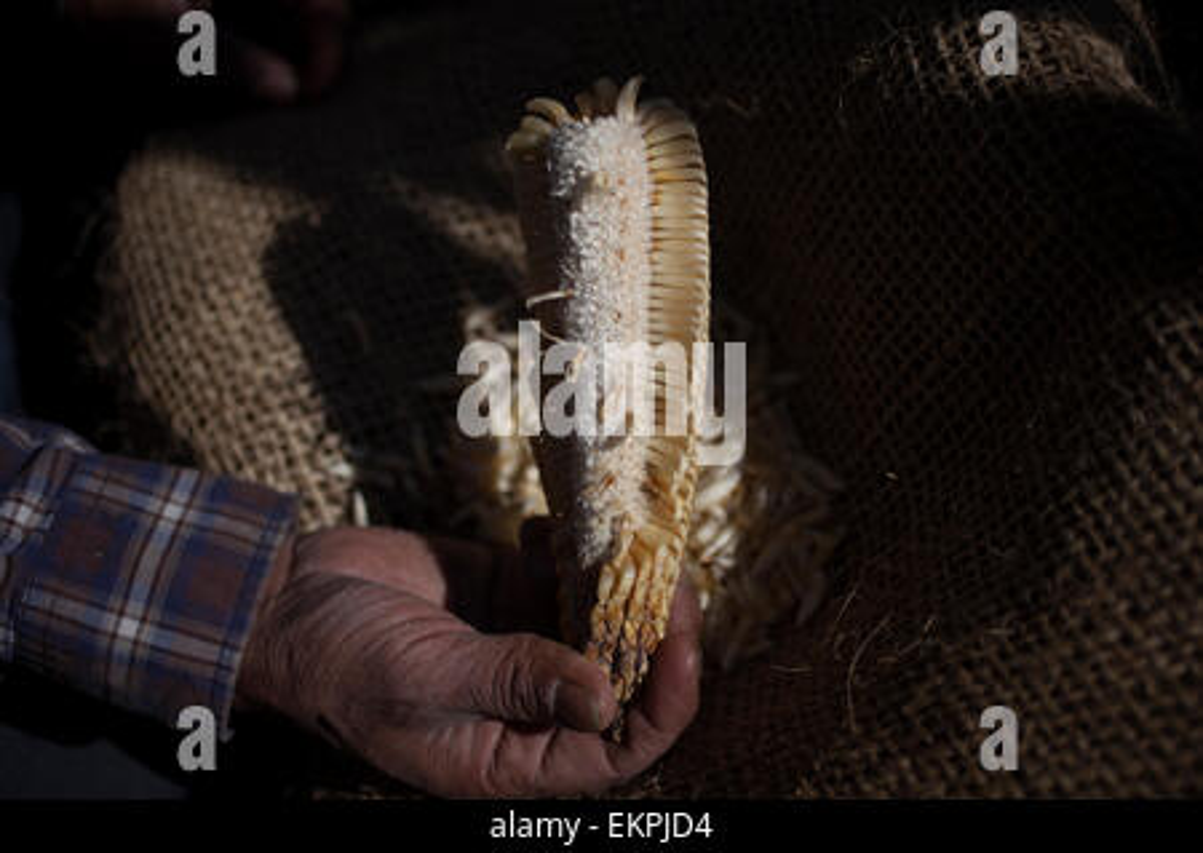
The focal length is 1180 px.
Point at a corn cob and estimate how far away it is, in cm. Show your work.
Location: (600, 298)
Endpoints: (610, 84), (626, 699)
Size in the image = sqrt((626 - 610)^2 + (699 - 84)^2) = 615 px
Physical size ≈ 17.5 cm
Distance from the camera = focal length * physical size / size in the image = 1180 * 17.5 / 615 = 33.6 cm
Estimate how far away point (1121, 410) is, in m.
0.31
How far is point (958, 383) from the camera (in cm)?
35.4
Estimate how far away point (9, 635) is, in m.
0.36
